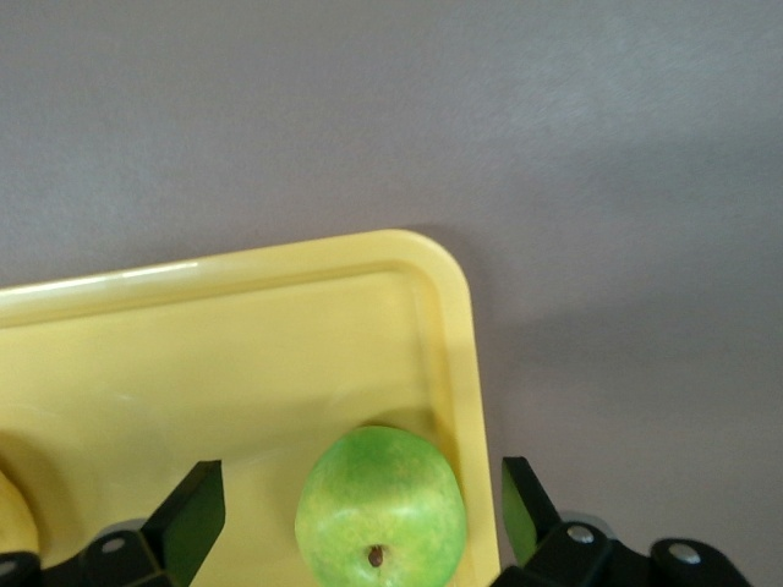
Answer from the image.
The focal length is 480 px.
Measure how far the apple at pixel [382, 508] is from the gripper's fingertips. -> roughly 4.7 cm
